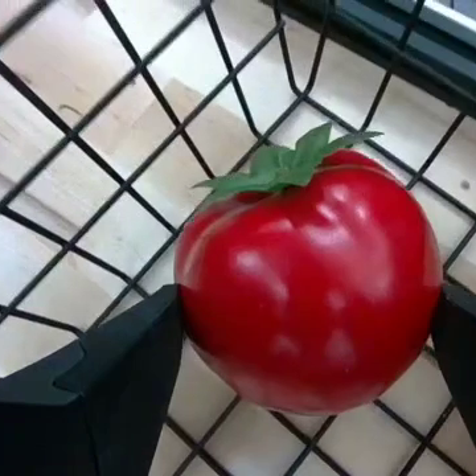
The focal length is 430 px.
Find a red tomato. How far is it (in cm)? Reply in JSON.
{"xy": [310, 273], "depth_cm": 8.7}
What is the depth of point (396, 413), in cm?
14.3
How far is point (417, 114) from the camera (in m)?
0.172
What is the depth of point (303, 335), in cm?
8.8
